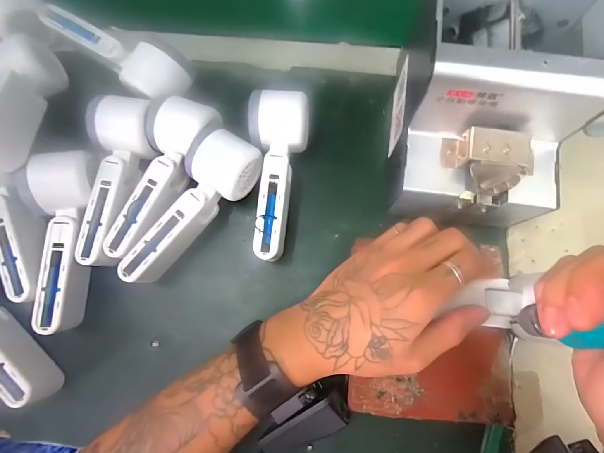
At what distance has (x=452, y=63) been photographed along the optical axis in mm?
201

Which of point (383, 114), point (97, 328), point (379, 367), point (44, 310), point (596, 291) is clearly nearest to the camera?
point (596, 291)

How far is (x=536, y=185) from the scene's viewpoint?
25.1cm

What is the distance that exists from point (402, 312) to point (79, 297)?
0.959 feet

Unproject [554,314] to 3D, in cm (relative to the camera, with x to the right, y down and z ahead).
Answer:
(13.6, 4.8, 16.5)

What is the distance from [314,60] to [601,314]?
13.82 inches

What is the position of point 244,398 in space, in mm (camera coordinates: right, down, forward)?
(-39, 120, 226)

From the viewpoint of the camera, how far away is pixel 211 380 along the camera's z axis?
23.8 centimetres

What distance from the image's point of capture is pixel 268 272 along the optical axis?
0.322 metres

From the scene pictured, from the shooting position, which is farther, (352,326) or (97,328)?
(97,328)

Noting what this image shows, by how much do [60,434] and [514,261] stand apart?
447mm

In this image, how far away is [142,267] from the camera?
0.293 metres

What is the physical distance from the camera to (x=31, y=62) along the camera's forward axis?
1.114 feet

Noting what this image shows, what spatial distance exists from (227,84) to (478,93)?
0.264 metres

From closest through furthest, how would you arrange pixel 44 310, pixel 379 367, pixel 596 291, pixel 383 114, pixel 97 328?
1. pixel 596 291
2. pixel 379 367
3. pixel 44 310
4. pixel 97 328
5. pixel 383 114

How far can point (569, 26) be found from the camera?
0.237 meters

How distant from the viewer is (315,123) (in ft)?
1.156

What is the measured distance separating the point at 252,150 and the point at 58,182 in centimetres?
19.4

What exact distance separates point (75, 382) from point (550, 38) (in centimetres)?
50.6

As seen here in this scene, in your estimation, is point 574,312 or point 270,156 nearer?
point 574,312

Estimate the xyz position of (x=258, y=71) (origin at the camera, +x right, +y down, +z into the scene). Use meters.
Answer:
(-0.048, -0.174, 0.369)

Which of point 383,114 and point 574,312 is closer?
point 574,312

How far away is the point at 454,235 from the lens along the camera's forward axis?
0.761 feet
